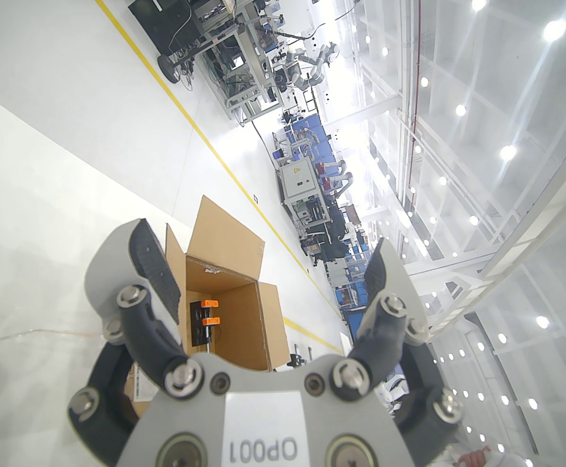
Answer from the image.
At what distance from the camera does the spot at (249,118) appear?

Approximately 3.874 m.

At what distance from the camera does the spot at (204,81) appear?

Approximately 2.856 m.

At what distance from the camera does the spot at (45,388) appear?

Approximately 0.267 m.

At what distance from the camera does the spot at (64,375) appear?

Approximately 0.294 m.

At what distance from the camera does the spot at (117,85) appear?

Approximately 1.338 m.

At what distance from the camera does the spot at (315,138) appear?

Approximately 6.203 m.

